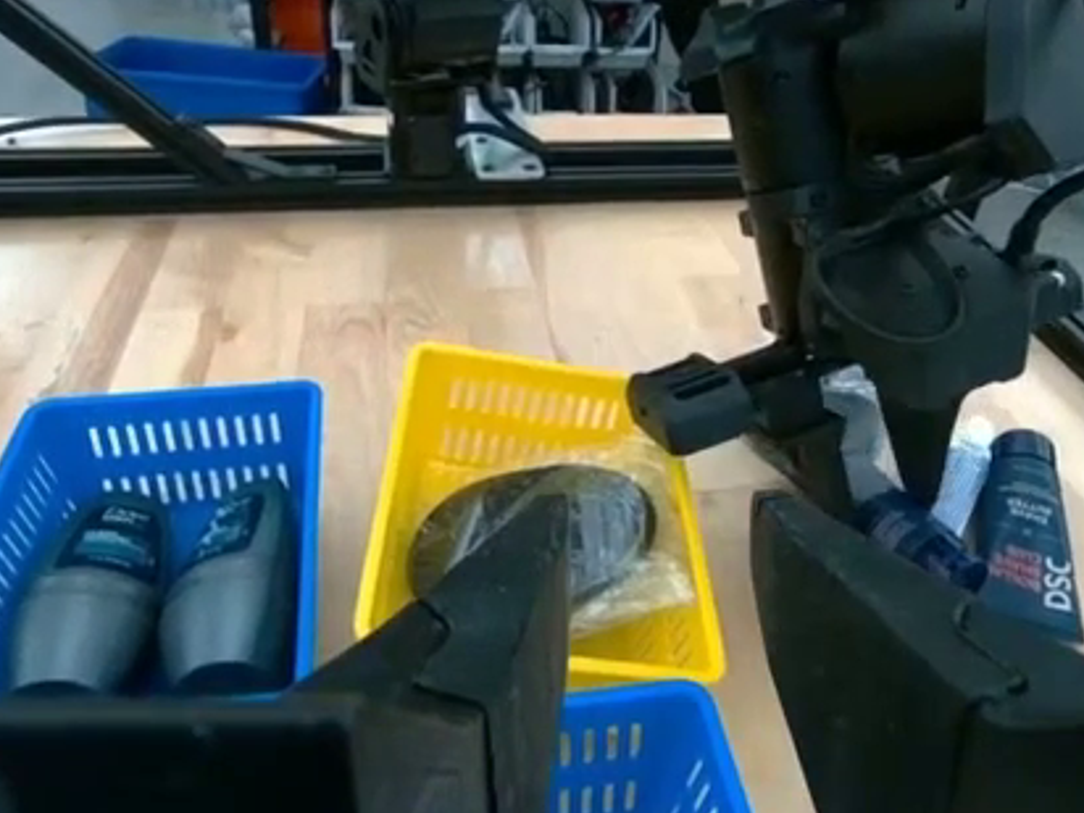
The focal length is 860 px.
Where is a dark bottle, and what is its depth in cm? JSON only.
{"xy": [88, 603], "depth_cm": 27.6}
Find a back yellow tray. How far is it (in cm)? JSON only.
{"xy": [493, 411], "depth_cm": 37.3}
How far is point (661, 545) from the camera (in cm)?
30.0
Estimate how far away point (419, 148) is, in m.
0.600
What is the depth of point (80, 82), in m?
0.530
